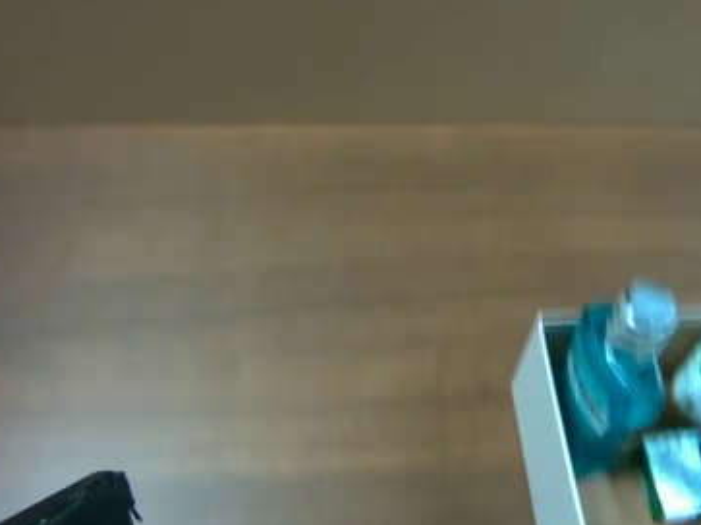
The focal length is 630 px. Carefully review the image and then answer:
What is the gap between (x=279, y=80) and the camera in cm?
63.4

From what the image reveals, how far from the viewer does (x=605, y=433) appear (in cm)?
37.2

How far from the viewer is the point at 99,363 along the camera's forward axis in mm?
512

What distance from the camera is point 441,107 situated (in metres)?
0.656

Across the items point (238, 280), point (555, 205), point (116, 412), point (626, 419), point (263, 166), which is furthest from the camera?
point (263, 166)

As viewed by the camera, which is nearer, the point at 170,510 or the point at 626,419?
the point at 626,419

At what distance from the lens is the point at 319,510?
432 millimetres

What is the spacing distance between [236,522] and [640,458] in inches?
11.19

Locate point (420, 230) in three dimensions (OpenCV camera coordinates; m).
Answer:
(0.066, -0.029, 0.583)

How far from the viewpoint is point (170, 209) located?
611 mm

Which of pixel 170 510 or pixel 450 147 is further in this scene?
pixel 450 147

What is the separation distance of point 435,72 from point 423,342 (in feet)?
0.913

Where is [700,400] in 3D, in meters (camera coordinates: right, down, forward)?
(0.246, 0.097, 0.410)

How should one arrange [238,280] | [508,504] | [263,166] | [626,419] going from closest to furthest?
[626,419] → [508,504] → [238,280] → [263,166]

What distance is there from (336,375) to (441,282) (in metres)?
0.125

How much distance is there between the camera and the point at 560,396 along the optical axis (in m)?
0.409

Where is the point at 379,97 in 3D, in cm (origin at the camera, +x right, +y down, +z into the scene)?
(3.1, -16.8, 64.7)

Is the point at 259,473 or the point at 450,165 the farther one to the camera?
the point at 450,165

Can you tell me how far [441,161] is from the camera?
63.8 centimetres

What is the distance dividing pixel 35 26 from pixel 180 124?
147 mm

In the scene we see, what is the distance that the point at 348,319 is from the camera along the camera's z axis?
52.8 cm

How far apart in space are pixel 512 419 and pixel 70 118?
52.9 centimetres

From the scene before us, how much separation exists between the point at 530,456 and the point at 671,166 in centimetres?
37.7
